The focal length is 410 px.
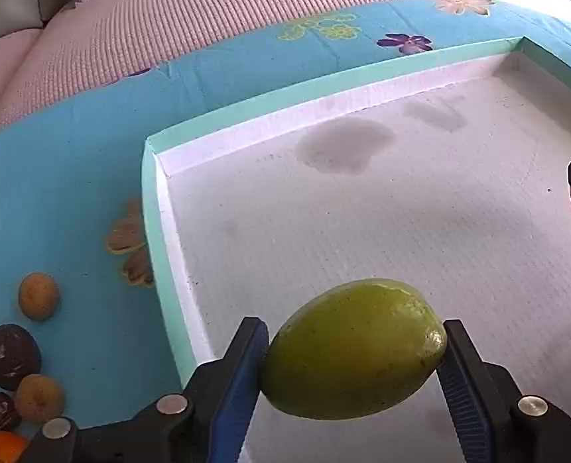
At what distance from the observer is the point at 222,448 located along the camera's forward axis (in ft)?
0.248

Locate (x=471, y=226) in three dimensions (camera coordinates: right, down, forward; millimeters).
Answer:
(94, -2, 193)

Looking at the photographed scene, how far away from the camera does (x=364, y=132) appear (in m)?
0.246

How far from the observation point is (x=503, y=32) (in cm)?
32.3

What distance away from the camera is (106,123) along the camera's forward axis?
0.303 metres

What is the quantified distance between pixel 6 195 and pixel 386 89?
302mm

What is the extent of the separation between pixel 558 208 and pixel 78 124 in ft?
1.186

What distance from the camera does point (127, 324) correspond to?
0.626 ft

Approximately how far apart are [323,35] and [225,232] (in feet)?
0.762

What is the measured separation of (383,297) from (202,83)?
27.1 centimetres

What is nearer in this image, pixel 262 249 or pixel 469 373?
pixel 469 373

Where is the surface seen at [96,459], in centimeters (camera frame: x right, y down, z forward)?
(-4.1, 4.7, 6.9)

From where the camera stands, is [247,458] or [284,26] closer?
[247,458]

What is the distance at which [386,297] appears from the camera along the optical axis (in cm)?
10.3

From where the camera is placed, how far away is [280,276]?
192mm

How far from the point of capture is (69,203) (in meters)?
0.254

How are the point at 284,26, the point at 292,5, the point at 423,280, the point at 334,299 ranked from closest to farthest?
the point at 334,299
the point at 423,280
the point at 284,26
the point at 292,5

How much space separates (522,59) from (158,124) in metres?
0.292

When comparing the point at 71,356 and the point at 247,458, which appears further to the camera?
the point at 71,356

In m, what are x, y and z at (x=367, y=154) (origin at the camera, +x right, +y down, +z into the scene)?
(0.048, -0.046, 0.234)

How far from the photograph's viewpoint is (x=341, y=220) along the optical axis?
207mm

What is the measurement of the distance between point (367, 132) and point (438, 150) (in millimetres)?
46

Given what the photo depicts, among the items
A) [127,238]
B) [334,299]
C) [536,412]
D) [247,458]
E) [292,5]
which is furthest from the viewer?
[292,5]
